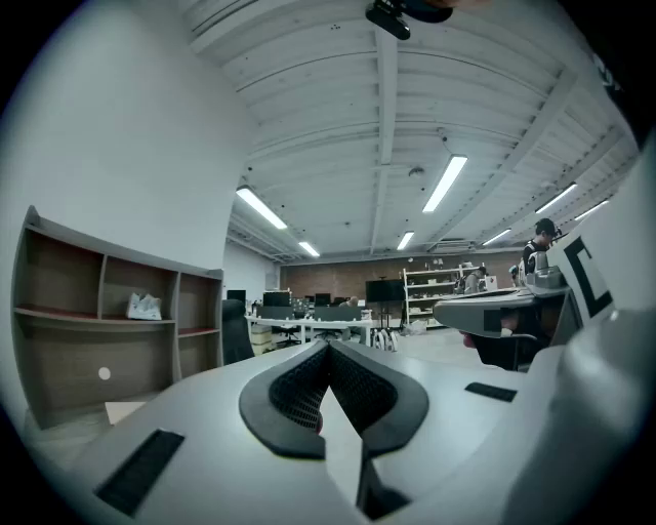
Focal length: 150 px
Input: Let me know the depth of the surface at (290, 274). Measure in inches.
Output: approx. 199.5 in
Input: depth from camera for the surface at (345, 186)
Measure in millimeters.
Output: approx. 2317 mm
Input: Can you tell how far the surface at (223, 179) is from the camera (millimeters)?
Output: approx. 894 mm
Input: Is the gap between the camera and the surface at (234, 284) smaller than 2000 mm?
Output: nope
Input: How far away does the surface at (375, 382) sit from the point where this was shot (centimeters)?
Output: approx. 6.1 cm
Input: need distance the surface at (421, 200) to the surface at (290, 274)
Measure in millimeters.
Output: approx. 4199 mm
